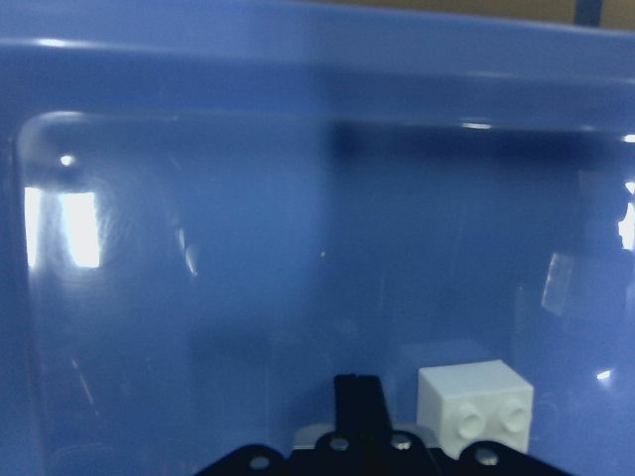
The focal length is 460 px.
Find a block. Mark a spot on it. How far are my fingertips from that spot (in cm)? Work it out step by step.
Where the fingertips would meet: pixel (355, 404), depth ≈ 16.0 cm
Block: pixel (470, 402), depth ≈ 14.5 cm
Ahead = object depth − fingertip depth = 14.5 − 16.0 = -1.5 cm
Right of the fingertips ≈ 3.5 cm
Down from the fingertips ≈ -0.6 cm
Distance = √(ahead² + right² + down²) = √((-1.5)² + 3.5² + (-0.6)²) = 3.9 cm
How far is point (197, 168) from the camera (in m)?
0.13
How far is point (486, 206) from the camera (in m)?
0.15
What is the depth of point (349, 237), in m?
0.15
